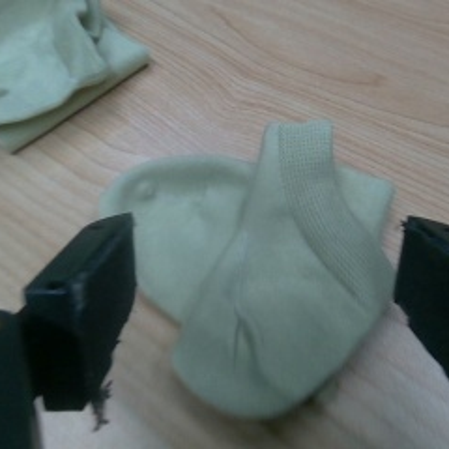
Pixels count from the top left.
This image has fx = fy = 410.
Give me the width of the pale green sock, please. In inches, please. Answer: 3.3 inches
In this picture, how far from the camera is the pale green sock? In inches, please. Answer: 4.9 inches
